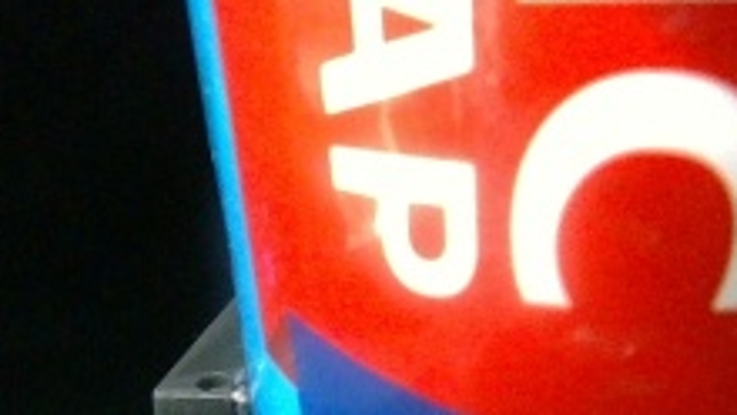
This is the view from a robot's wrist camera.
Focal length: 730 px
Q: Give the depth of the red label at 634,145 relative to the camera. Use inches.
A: 1.4 inches
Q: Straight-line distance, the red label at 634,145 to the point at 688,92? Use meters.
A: 0.004 meters
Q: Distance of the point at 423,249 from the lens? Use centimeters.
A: 4.2 centimeters
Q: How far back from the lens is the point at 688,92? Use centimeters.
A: 3.4 centimeters
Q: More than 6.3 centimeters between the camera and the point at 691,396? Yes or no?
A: no
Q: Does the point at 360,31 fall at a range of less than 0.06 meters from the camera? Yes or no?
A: yes
